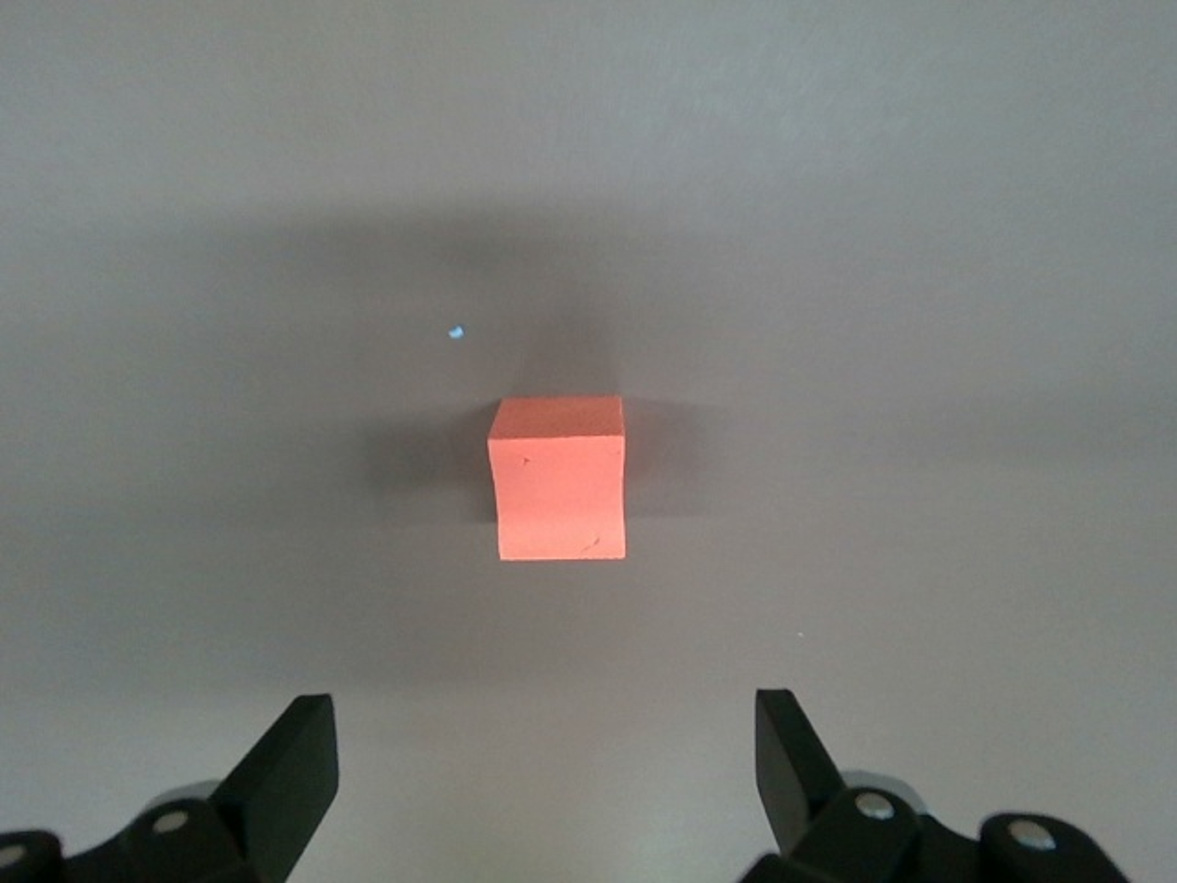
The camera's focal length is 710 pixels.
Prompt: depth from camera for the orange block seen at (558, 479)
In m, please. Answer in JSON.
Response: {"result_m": 0.331}

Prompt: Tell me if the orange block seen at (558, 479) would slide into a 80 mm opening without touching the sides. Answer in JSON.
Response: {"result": true}

